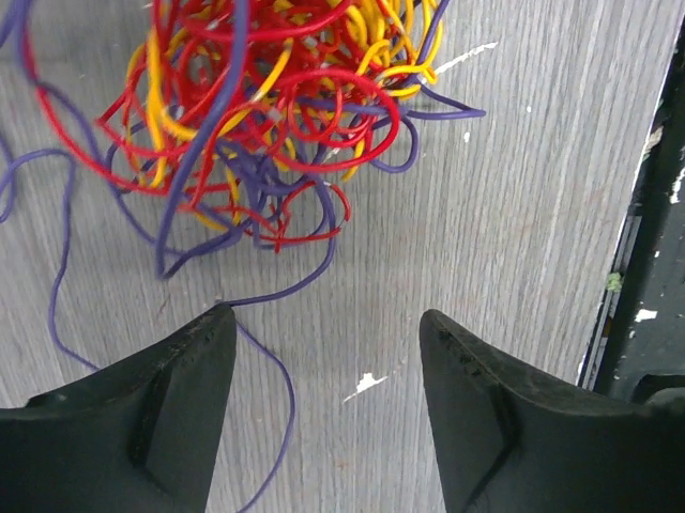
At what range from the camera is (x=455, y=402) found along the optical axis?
0.348 ft

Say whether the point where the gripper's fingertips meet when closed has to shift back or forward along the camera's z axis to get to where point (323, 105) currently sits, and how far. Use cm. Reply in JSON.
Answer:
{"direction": "back", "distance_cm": 2.8}

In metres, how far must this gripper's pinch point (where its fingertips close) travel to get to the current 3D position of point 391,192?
0.05

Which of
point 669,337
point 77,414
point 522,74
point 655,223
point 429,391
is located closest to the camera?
point 77,414

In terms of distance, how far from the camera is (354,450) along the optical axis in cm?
22.6

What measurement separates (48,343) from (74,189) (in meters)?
0.07

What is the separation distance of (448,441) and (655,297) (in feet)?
0.46

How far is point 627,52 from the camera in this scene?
15.8 cm

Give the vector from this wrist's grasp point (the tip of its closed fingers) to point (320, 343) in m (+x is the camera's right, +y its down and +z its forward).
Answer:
(-0.004, 0.019, 0.049)

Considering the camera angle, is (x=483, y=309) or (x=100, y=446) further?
(x=483, y=309)

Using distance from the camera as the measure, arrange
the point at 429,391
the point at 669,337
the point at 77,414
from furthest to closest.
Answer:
the point at 669,337 > the point at 429,391 > the point at 77,414

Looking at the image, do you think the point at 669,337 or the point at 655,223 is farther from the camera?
the point at 669,337

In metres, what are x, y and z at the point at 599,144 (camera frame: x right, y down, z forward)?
(0.094, -0.041, 0.171)

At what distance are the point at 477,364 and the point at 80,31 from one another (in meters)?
0.15

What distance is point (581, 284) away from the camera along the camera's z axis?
0.20 m

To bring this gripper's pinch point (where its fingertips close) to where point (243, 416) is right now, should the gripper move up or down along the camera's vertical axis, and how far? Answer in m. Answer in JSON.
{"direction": "down", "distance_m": 0.055}

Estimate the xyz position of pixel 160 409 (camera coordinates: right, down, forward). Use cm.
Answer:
(-3.4, 2.8, 8.4)

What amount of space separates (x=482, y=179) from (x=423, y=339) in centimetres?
6.7

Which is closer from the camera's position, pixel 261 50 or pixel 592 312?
pixel 261 50

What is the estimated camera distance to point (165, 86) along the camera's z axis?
4.83 inches

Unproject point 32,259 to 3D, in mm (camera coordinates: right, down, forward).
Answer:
(-119, 1, 174)

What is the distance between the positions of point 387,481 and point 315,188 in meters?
0.16

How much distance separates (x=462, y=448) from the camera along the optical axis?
100 millimetres

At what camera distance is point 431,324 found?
131mm

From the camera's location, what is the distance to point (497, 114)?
0.537 feet

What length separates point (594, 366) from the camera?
215mm
